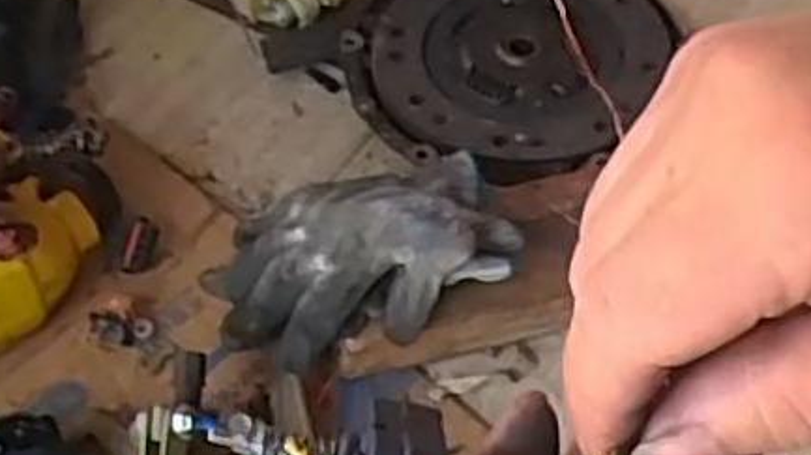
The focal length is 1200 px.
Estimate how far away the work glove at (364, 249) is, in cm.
75.2
